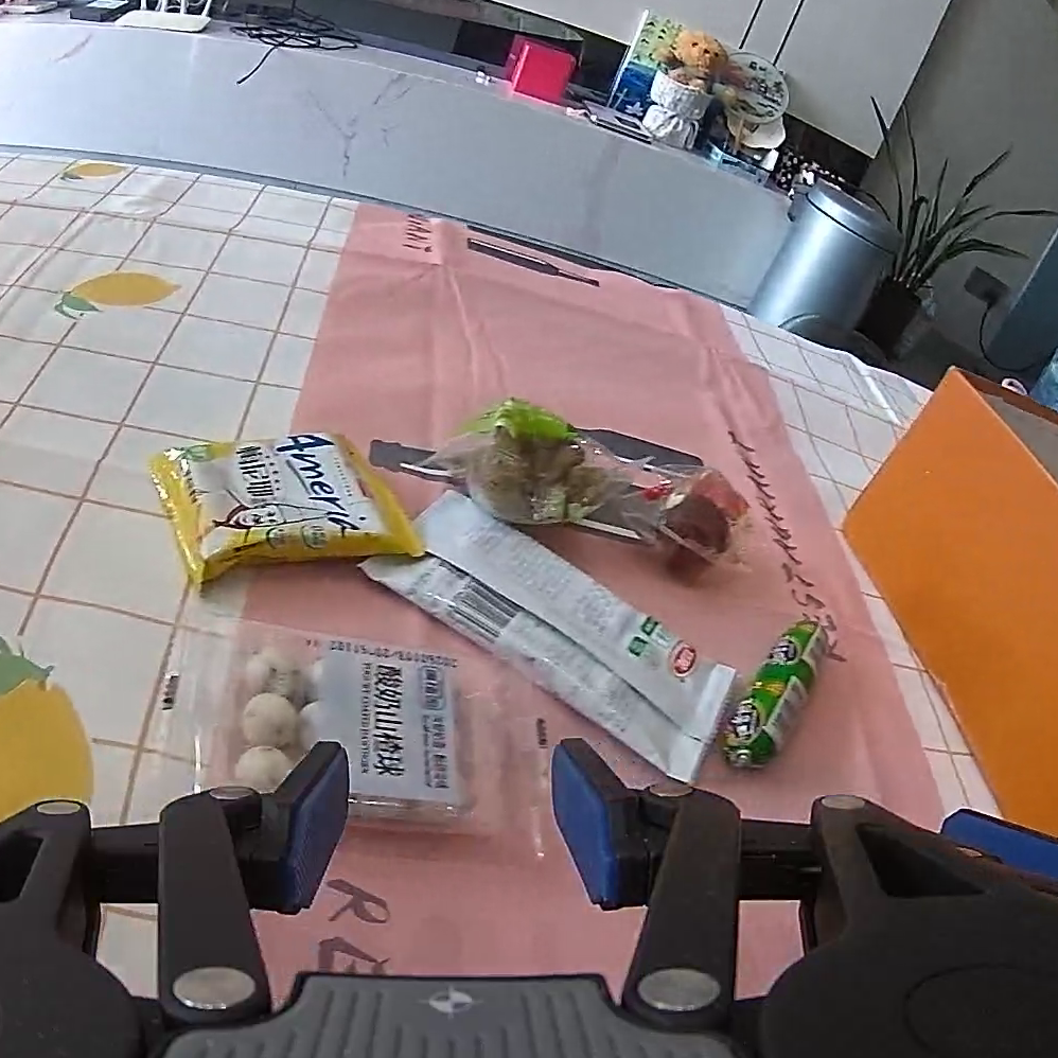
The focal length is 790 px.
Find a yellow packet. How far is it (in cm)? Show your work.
Pixel: (301, 496)
Edges: (170, 518), (388, 489)
Apparent size = sqrt((388 - 170)^2 + (518 - 489)^2) = 220 px
Real size: about 8.2 cm
Distance from the camera = focal length * real size / apparent size = 790 * 8.2 / 220 = 29.4 cm
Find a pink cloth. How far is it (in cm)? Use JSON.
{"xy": [437, 329], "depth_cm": 42.4}
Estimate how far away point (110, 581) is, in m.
0.251
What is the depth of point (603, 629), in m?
0.289
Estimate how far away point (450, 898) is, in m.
0.208
